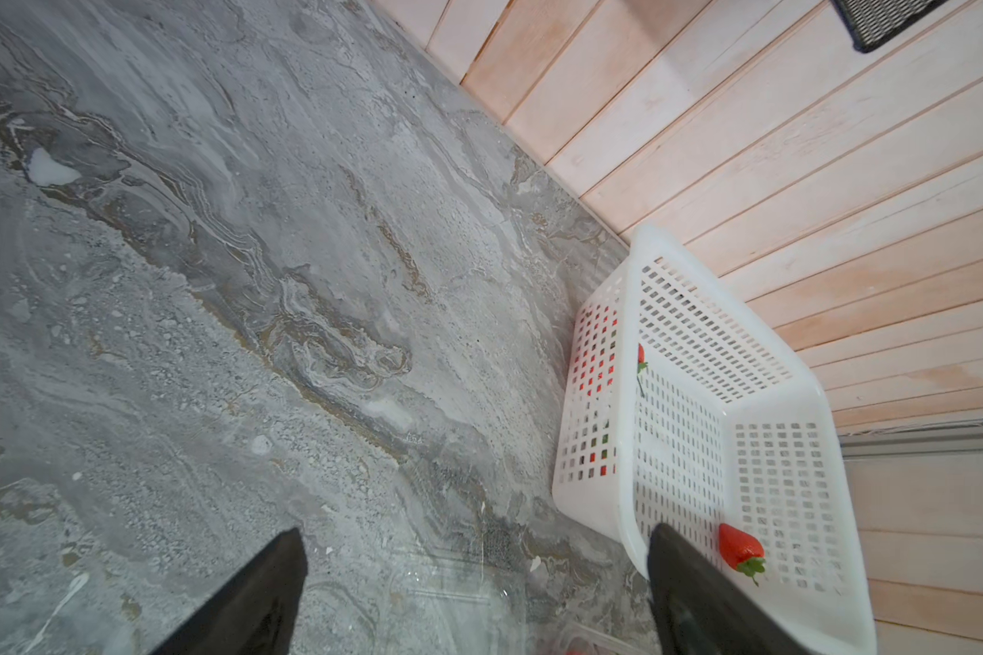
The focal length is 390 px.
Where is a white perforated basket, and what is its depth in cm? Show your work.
Pixel: (679, 282)
Edge pixels: (574, 340), (864, 568)
Size in the image = sqrt((864 - 574)^2 + (568 - 340)^2) = 369 px
Actual size ≈ 33.0 cm
Depth = focal length * actual size / size in the image = 390 * 33.0 / 369 = 34.9 cm
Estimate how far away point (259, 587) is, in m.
0.075
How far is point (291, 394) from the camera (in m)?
0.241
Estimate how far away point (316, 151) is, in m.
0.302
